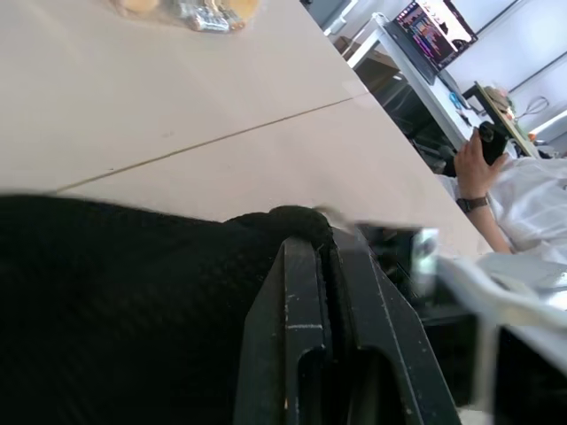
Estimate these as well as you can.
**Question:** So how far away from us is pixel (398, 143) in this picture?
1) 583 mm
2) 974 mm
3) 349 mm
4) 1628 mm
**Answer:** 1) 583 mm

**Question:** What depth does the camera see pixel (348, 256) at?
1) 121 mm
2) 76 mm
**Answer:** 2) 76 mm

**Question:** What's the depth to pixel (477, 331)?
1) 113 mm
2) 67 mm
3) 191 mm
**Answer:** 1) 113 mm

